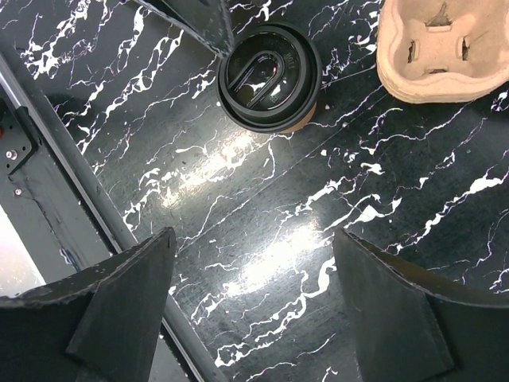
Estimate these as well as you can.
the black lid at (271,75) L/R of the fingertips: right
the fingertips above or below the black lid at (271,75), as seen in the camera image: below
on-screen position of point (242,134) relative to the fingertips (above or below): above
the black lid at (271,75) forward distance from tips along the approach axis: 14.6cm
